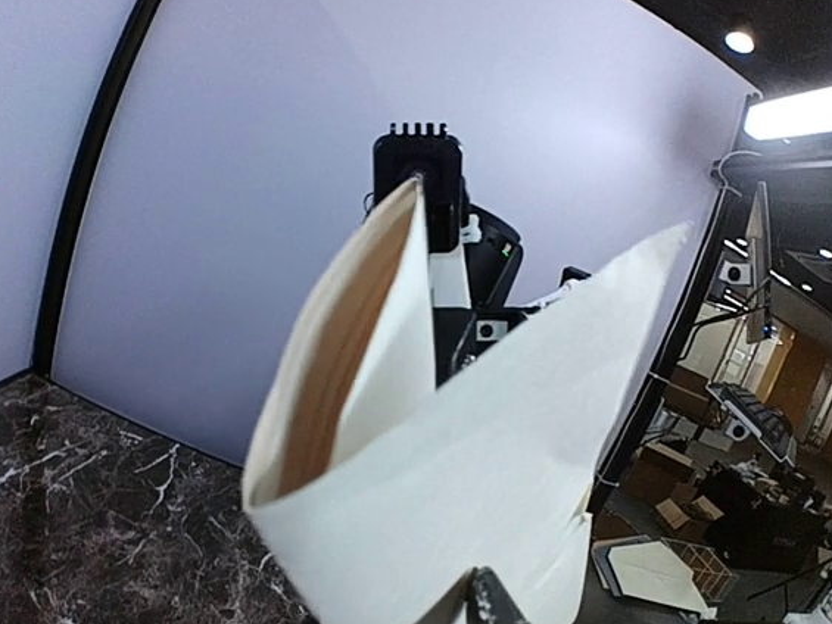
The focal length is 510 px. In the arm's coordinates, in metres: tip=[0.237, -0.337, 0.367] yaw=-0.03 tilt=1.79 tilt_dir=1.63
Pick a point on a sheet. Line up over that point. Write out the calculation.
Sheet: pixel (389, 486)
Spot straight below the gripper: (413, 591)
Offset right in the image ≈ -0.016 m
Offset up in the image ≈ -0.020 m (measured in the arm's xy plane; from this camera angle, the point appears above the landing spot)
Image right, in the arm's axes = (cos(yaw), sin(yaw)) = (cos(-0.03), sin(-0.03)) = (1.000, -0.030)
Image up, in the arm's axes = (-sin(yaw), cos(yaw)) = (0.030, 1.000)
Move = offset right * image right + offset up * image up = -0.016 * (1.000, -0.030) + (-0.020) * (0.030, 1.000) = (-0.017, -0.020) m
New position = tip + move = (0.237, -0.337) + (-0.017, -0.020) = (0.220, -0.357) m
Length of the move = sqrt((-0.017)^2 + (-0.020)^2) = 0.026 m
Lined up already (within 0.02 m)? 0.026 >= 0.02, so no
